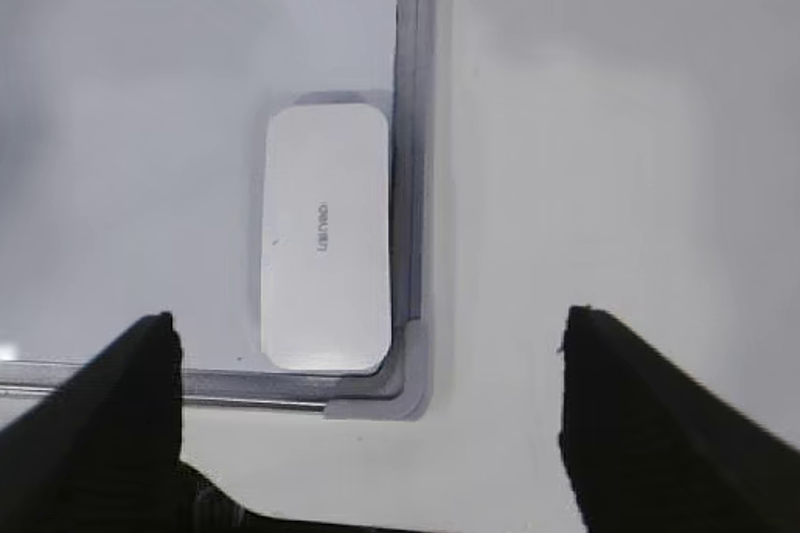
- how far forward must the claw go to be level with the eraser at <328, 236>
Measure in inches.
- 9.5 inches
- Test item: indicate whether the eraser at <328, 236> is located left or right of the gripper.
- left
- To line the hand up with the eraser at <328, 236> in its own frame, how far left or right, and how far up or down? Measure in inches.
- left 0.6 inches and down 4.0 inches
